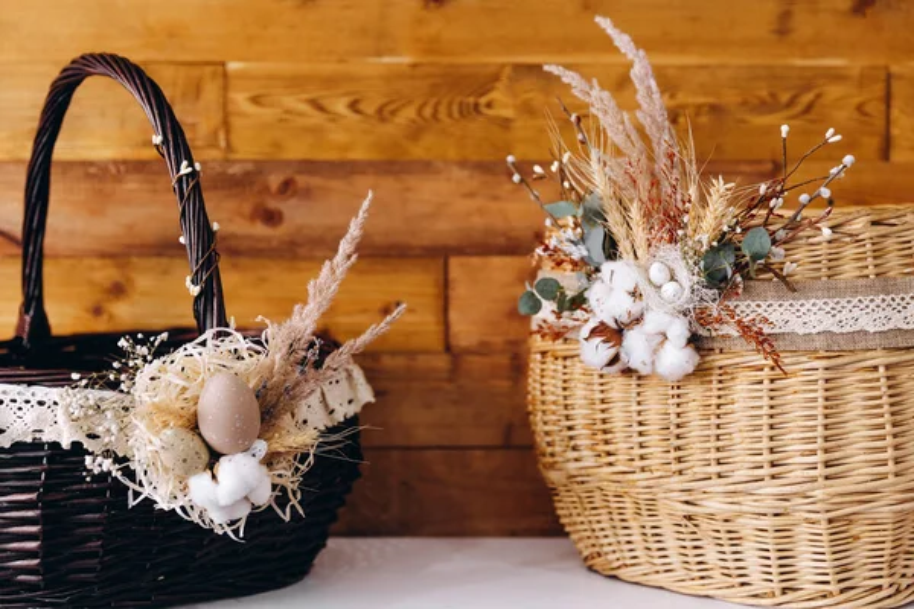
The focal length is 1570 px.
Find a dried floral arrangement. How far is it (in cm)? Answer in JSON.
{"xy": [657, 233], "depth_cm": 118.2}
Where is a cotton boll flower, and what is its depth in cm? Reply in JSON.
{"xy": [233, 486], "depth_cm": 108.2}
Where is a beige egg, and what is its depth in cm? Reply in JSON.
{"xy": [227, 414], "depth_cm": 108.2}
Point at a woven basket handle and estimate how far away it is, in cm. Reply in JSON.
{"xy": [174, 163], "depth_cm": 118.9}
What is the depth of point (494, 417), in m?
1.506
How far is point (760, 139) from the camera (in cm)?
150.9
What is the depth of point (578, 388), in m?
1.271
